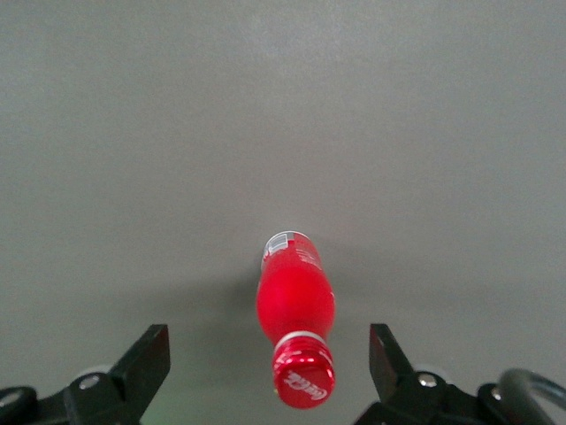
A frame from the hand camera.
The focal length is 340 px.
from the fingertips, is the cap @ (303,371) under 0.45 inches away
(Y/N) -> N
